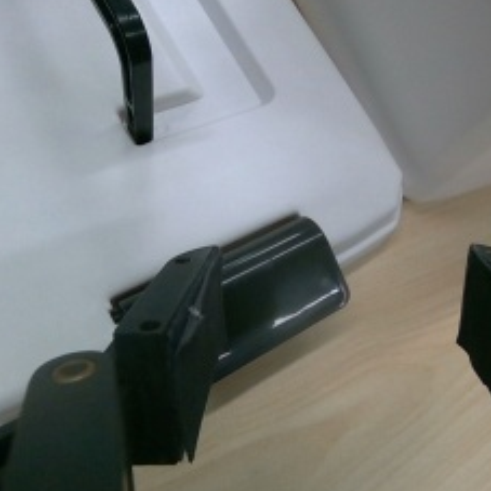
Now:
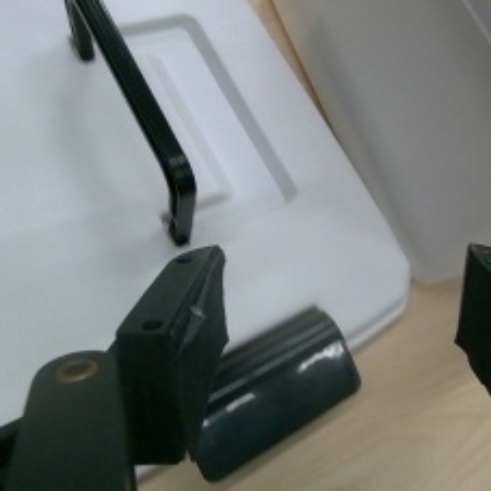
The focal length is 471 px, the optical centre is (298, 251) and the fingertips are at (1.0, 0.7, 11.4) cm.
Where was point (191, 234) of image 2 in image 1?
[153, 133]
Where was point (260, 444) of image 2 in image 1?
[237, 362]
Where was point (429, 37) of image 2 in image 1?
out of view
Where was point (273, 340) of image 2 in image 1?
[250, 247]
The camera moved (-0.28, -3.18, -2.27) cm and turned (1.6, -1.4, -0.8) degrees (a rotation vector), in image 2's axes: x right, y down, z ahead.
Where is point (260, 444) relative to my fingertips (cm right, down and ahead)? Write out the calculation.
In image 1: (237, 362)
Lens distortion: small
Corrected for the turn = (237, 362) rotated by (-1.6, 1.4, 0.8) degrees = (247, 375)
Disparity in y = 375 - 444 = -69 px
Pixels from centre = 375 - 251 = 124 px
Depth = (focal length * move down - pixels from centre * move ahead) / disparity = (471 * (-3.18) - 124 * (-2.27)) / (-69) = (-1497.78 - (-281.48)) / (-69) = -1216.3 / (-69) = 17.6 cm
Right of the camera = (x - centre x) * depth / focal length = (260 - 298) * 17.6 / 471 = -1.4 cm
Down from the camera = (y - centre y) * depth / focal length = (444 - 251) * 17.6 / 471 = 7.2 cm
From the fingertips = (right, down, depth) - fingertips = (-1.4, 7.2, 17.6) - (1.0, 0.7, 11.4) = (-2.4, 6.5, 6.2) cm
Between the fingers? no
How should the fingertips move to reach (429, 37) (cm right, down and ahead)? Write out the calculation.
In image 1: out of view, so can't triangulate
Depth: about 17.2 cm
Right of the camera = (x - centre x) * depth / focal length = (429 - 298) * 17.2 / 471 = 4.8 cm
Down from the camera = (y - centre y) * depth / focal length = (37 - 251) * 17.2 / 471 = -7.8 cm
From the fingertips = (right, down, depth) - fingertips = (4.8, -7.8, 17.2) - (1.0, 0.7, 11.4) = (3.8, -8.5, 5.8) cm
Between the fingers? no
